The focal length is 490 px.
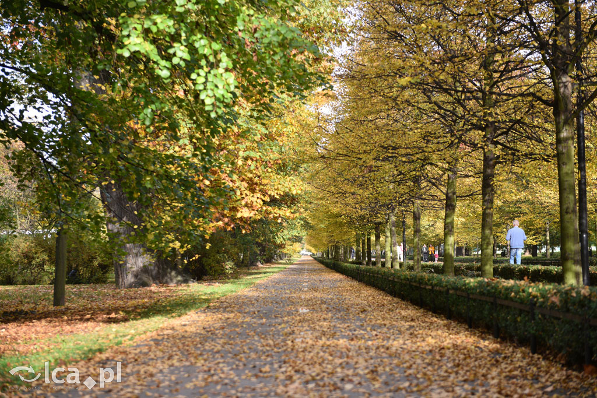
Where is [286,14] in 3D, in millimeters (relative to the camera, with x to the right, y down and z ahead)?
(-226, -3481, 9289)

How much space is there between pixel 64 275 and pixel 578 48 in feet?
43.8

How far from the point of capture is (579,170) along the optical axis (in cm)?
1117

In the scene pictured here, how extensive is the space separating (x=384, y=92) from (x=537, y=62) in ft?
13.2

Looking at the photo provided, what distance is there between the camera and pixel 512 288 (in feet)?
25.7

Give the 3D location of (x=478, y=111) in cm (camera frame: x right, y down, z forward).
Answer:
(498, -242, 1360)

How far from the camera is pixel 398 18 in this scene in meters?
13.0

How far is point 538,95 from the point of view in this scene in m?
11.0

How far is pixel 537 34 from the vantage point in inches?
368

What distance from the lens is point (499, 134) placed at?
41.4ft

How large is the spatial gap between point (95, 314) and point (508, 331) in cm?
903

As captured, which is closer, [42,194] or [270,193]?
[42,194]

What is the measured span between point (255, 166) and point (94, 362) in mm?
10609

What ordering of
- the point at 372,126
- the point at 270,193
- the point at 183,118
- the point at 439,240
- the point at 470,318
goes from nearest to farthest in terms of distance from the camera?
the point at 470,318 → the point at 183,118 → the point at 372,126 → the point at 270,193 → the point at 439,240

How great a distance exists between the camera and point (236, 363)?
651 cm

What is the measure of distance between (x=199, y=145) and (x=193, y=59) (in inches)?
96.1

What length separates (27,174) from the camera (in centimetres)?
988

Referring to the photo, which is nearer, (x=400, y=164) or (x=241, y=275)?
(x=400, y=164)

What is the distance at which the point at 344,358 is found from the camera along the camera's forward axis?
6.75 meters

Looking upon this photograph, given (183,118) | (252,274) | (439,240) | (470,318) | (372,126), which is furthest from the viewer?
(439,240)

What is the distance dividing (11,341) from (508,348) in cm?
801

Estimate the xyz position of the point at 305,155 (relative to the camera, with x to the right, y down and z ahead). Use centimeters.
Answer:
(23, -145, 1652)

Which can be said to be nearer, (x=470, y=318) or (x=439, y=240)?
(x=470, y=318)
